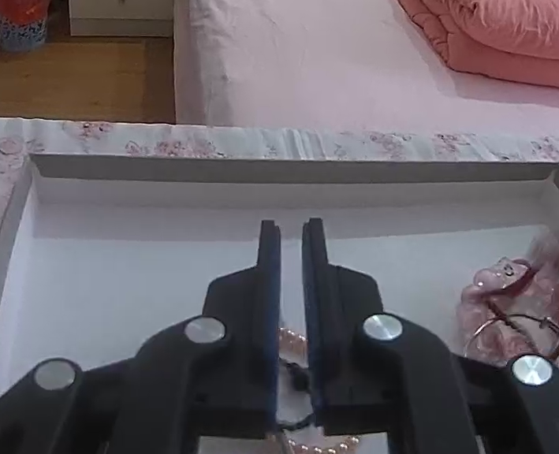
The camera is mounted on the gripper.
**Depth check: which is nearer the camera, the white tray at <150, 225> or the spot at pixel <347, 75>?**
the white tray at <150, 225>

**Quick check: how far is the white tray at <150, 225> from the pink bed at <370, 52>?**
around 96.2 centimeters

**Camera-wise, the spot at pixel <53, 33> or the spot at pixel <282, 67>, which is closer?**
the spot at pixel <282, 67>

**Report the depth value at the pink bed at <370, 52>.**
around 106.8 centimeters

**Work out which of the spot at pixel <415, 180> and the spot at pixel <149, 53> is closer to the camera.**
the spot at pixel <415, 180>

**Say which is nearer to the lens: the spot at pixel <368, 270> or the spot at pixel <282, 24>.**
the spot at pixel <368, 270>

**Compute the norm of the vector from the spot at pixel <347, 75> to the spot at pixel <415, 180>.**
around 77.5 centimeters

